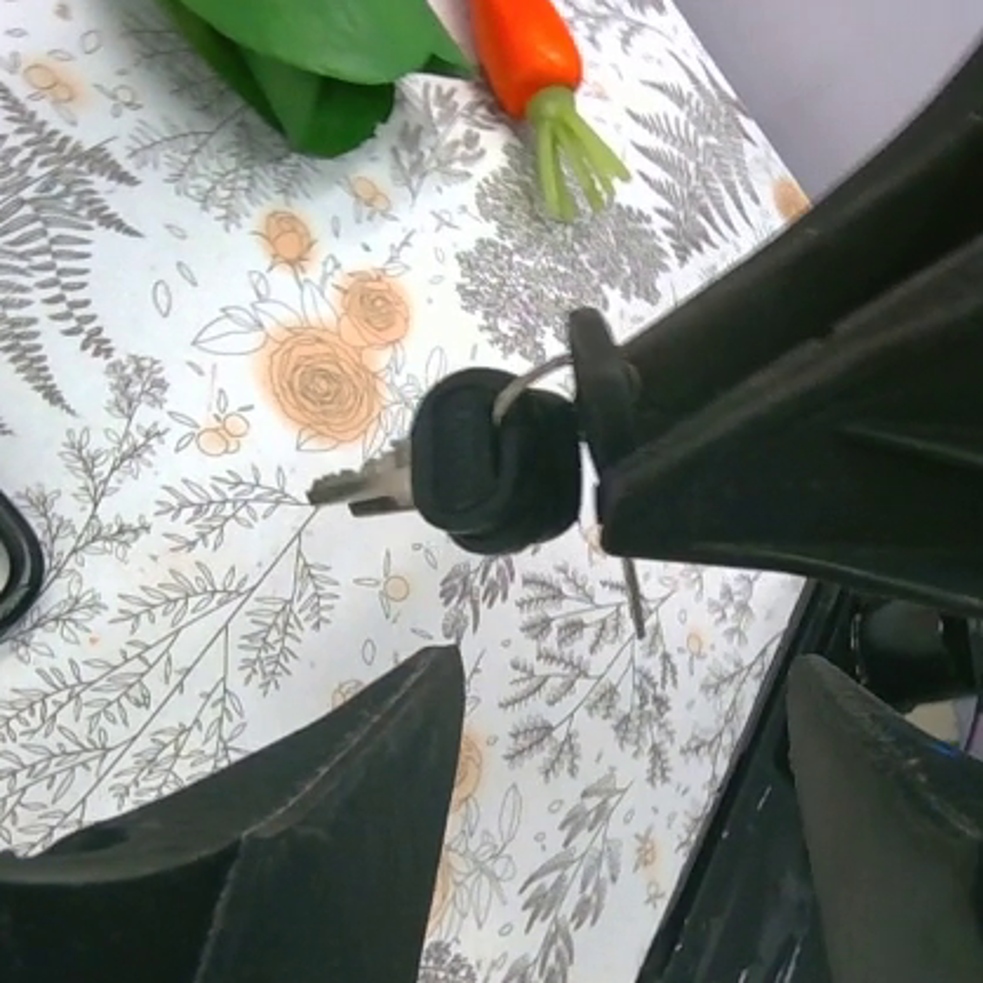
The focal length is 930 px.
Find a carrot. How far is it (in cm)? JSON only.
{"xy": [525, 48], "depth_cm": 39.6}
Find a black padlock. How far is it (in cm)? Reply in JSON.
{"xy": [495, 480], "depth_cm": 14.0}
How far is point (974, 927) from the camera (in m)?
0.069
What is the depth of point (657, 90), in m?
0.512
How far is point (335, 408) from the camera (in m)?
0.328
